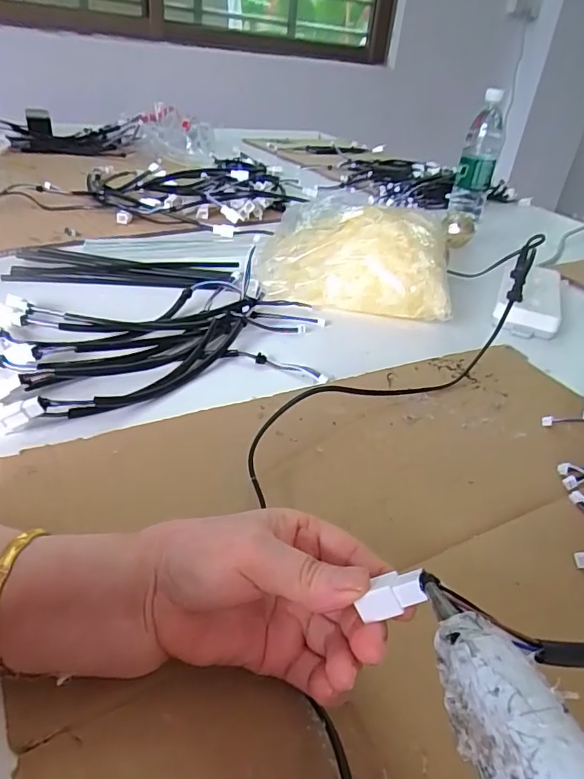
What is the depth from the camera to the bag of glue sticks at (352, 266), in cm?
64.2
